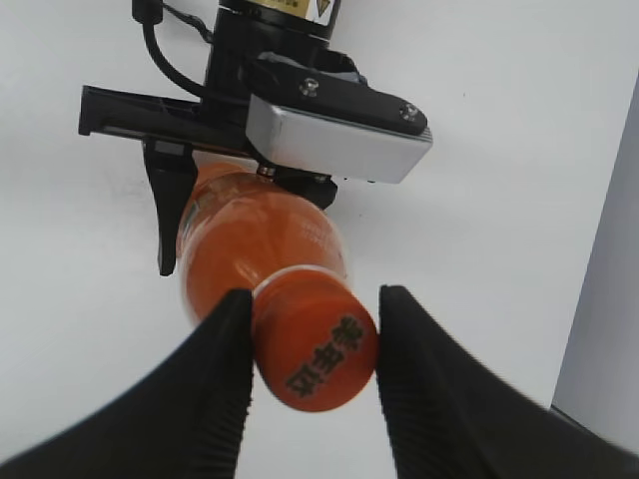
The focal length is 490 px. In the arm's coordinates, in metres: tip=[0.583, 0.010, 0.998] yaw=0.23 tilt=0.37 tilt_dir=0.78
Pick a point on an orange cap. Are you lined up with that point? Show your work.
Orange cap: at (318, 355)
Where the gripper would land: (318, 326)
Gap right in the image ≈ -0.003 m
Gap up in the image ≈ -0.001 m
Image right, in the arm's axes = (cos(yaw), sin(yaw)) = (cos(0.23), sin(0.23)) = (0.974, 0.228)
Image up, in the arm's axes = (-sin(yaw), cos(yaw)) = (-0.228, 0.974)
Move = gap right × image right + gap up × image up = -0.003 × (0.974, 0.228) + (-0.001) × (-0.228, 0.974) = (-0.003, -0.002) m
Target = tip + move = (0.583, 0.010) + (-0.003, -0.002) = (0.580, 0.008) m
Length of the move = √((-0.003)² + (-0.002)²) = 0.004 m
Lined up (within 0.02 m)? 0.004 < 0.02, so yes
